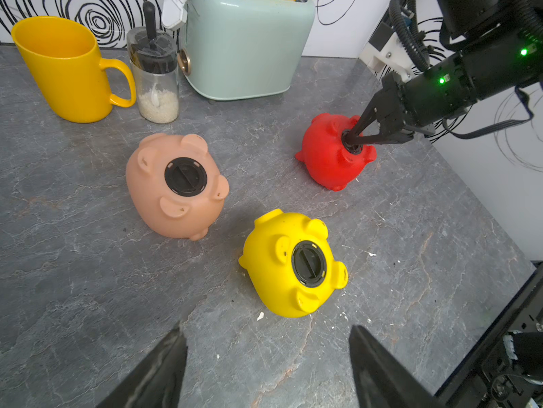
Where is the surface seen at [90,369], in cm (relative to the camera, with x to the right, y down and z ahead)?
(-17.8, 15.2, 21.9)

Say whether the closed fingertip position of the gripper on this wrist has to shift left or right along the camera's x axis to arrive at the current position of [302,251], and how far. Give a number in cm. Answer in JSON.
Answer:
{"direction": "right", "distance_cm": 3.5}

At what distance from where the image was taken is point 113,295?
0.829ft

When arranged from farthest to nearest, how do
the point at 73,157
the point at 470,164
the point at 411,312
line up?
the point at 470,164 → the point at 411,312 → the point at 73,157

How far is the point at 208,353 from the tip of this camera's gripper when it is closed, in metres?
0.206

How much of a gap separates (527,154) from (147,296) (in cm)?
81.1

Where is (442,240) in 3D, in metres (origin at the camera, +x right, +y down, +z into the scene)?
(0.345, 0.070, 0.469)

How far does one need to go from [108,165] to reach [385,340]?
463mm

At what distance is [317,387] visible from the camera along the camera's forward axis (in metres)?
0.275

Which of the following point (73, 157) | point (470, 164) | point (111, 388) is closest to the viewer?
point (111, 388)

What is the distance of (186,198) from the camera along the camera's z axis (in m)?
0.237

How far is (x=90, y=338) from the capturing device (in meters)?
0.230

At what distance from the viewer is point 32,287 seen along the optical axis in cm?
23.4

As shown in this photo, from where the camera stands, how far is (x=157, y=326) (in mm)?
253

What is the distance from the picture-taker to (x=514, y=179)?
0.563 m

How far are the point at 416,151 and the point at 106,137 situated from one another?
677mm

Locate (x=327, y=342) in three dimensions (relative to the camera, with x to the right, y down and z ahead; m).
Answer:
(0.074, 0.172, 0.304)

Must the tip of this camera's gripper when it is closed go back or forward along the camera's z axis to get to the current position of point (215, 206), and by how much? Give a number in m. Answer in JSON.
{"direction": "forward", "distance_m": 0.166}

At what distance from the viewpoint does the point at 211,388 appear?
0.242 meters

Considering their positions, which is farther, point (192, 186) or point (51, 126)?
point (51, 126)

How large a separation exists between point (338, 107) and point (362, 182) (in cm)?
21.6

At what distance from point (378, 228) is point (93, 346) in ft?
1.450

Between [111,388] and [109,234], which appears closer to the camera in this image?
[111,388]

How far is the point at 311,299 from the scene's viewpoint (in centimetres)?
22.6

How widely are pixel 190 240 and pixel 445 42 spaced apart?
376mm

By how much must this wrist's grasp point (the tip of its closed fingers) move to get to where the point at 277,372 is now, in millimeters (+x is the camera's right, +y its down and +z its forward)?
(9, 136, 174)
